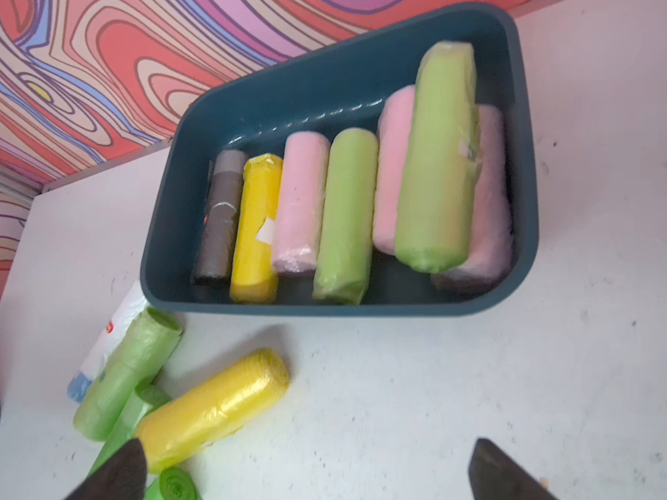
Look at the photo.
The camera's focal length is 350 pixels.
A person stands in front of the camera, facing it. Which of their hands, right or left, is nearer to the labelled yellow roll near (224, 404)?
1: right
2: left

1: right

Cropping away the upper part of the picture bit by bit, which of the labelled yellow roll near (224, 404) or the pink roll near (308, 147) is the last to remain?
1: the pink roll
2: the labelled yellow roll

2: the labelled yellow roll

